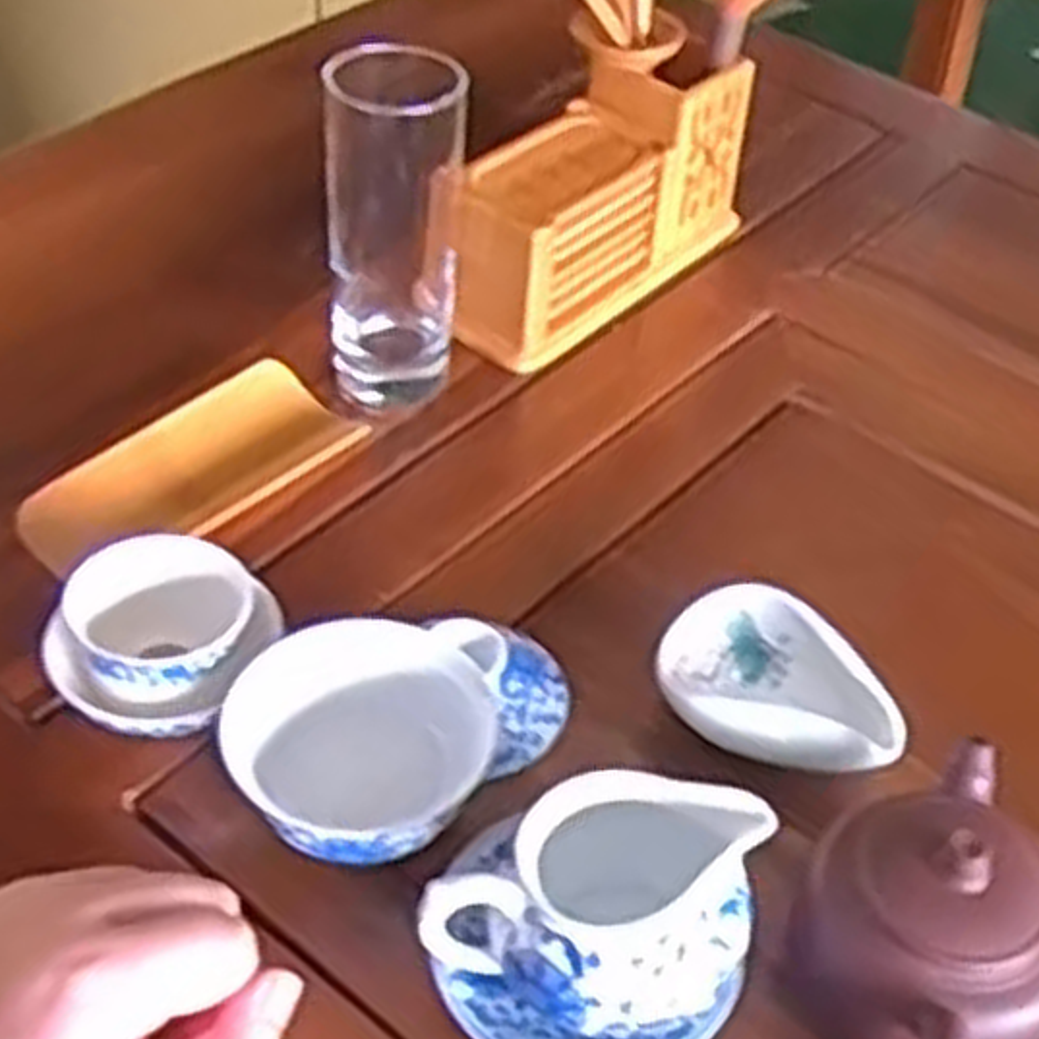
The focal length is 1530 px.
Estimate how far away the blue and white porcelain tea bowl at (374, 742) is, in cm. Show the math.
Opposite edges: (215, 739), (498, 739)
Physical size ≈ 10.3 cm
Apparent size = 498 - 215 = 283 px
Depth = focal length × physical size / apparent size = 1530 × 10.3 / 283 = 55.7 cm
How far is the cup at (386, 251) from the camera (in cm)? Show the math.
Opposite edges: (394, 42), (394, 412)
Physical size ≈ 17.3 cm
Apparent size = 412 - 42 = 370 px
Depth = focal length × physical size / apparent size = 1530 × 17.3 / 370 = 71.5 cm
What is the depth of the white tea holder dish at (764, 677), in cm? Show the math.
Opposite edges: (656, 684), (885, 685)
Physical size ≈ 9.0 cm
Apparent size = √((885 - 656)² + (685 - 684)²) = 229 px
Depth = focal length × physical size / apparent size = 1530 × 9.0 / 229 = 60.1 cm
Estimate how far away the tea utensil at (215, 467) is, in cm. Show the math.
Opposite edges: (38, 562), (319, 398)
Physical size ≈ 14.6 cm
Apparent size = √((319 - 38)² + (562 - 398)²) = 325 px
Depth = focal length × physical size / apparent size = 1530 × 14.6 / 325 = 68.7 cm
